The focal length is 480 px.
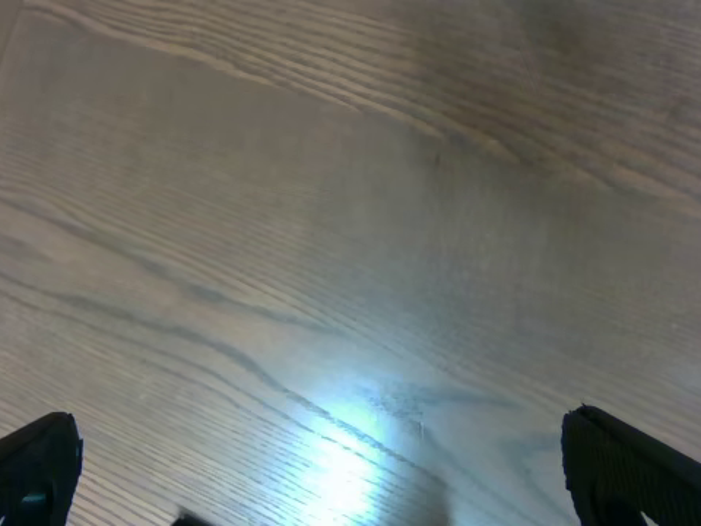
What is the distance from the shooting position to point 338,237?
40.9 cm

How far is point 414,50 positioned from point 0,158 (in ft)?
1.381

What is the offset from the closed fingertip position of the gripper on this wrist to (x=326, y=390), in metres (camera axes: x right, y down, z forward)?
(-0.017, 0.075, 0.308)

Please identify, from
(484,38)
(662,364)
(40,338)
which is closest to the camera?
(662,364)

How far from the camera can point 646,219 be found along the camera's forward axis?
14.60 inches

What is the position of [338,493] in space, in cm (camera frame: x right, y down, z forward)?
(-1.1, 19.4, 39.7)

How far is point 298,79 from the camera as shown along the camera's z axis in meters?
0.422

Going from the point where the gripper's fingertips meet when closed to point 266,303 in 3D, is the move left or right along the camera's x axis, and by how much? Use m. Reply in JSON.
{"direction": "left", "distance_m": 0.070}

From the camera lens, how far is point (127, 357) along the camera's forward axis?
0.434 meters

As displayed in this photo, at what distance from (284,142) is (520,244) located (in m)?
0.219

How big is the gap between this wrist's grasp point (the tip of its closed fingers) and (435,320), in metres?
0.306

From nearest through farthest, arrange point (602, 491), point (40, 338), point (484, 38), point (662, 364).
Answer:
point (602, 491) < point (662, 364) < point (484, 38) < point (40, 338)

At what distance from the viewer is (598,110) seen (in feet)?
1.249

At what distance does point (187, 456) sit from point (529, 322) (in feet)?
1.042

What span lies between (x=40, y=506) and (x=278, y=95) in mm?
393

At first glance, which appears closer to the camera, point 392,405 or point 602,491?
point 602,491

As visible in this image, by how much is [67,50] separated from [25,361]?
1.022 ft

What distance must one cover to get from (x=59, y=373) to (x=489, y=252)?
414 millimetres

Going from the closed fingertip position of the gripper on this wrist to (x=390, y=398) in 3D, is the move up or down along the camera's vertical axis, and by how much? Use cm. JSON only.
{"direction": "down", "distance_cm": 7.8}

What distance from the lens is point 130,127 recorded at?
44.6 centimetres

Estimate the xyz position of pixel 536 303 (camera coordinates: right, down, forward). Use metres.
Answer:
(0.148, 0.032, 0.380)

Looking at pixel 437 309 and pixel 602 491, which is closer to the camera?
pixel 602 491

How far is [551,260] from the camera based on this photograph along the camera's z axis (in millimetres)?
380

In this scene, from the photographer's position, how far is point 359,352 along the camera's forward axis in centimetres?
40.0

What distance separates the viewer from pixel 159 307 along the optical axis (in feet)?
1.415

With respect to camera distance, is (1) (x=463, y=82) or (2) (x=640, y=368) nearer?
(2) (x=640, y=368)

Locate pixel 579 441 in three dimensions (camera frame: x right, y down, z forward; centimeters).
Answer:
(4.3, 3.4, 9.0)
